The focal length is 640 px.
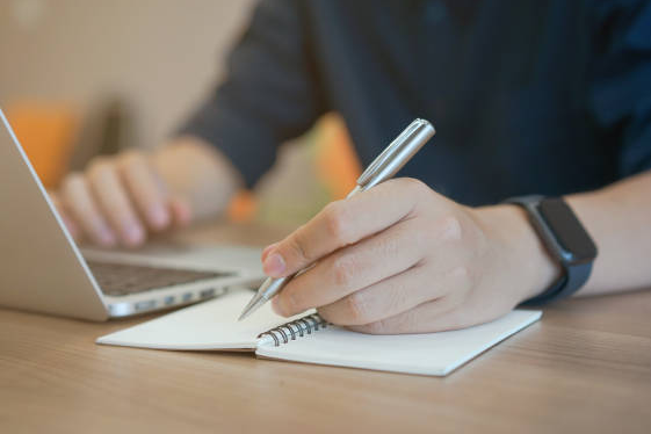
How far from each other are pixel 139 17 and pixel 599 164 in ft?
8.52

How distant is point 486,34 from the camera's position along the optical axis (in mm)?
1058

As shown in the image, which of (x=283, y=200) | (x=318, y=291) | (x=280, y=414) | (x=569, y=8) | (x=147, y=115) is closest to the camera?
(x=280, y=414)

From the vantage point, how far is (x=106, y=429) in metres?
0.31

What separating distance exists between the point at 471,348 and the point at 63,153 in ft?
9.30

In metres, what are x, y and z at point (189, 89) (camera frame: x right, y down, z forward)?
(-0.62, -0.58, 2.91)

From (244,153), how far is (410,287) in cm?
89

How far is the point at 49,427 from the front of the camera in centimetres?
31

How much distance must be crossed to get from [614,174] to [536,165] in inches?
4.7

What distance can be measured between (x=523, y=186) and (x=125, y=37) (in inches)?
102

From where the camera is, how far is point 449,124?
1.11m

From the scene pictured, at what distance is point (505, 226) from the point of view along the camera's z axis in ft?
1.69

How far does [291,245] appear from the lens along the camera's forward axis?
1.36ft

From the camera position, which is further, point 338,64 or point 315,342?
point 338,64

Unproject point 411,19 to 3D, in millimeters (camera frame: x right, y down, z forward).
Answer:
(153, -352, 1141)

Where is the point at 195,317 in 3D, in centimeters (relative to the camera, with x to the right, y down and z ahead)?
(-10, 8, 50)

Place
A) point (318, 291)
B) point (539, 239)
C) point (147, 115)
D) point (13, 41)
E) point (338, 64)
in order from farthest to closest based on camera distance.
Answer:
point (13, 41)
point (147, 115)
point (338, 64)
point (539, 239)
point (318, 291)

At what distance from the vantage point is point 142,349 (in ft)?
1.42

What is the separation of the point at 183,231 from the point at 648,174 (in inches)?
28.4

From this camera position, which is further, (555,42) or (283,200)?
(283,200)

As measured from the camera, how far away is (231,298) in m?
0.56

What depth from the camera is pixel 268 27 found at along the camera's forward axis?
132cm

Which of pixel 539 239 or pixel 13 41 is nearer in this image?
pixel 539 239
